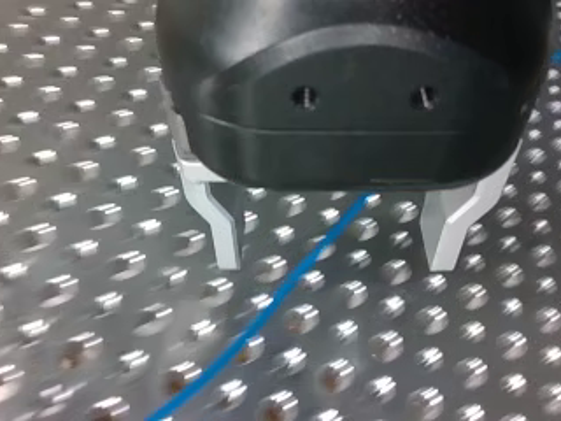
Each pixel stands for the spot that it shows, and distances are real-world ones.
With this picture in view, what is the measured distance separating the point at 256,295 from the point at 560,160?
162 millimetres

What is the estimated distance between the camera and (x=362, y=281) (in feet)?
0.584

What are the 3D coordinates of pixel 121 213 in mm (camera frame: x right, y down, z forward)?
(-52, 1, 175)

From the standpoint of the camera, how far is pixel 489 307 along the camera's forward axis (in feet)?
0.598

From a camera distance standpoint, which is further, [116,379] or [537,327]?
[537,327]

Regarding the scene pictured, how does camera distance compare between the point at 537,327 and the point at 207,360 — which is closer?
the point at 207,360

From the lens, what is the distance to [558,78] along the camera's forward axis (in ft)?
0.931

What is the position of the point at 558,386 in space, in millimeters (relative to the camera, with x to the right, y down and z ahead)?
(90, 57, 168)

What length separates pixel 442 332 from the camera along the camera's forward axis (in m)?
0.172

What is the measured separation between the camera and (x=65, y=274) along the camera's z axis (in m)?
0.158

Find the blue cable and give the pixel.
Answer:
[276, 299]

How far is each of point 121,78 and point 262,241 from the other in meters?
0.091

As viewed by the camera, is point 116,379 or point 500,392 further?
point 500,392

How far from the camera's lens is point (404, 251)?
18.9cm

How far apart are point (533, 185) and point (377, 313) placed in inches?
4.13

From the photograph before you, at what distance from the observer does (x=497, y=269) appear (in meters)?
0.194

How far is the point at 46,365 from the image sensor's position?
0.463 feet

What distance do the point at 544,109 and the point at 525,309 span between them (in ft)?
0.407
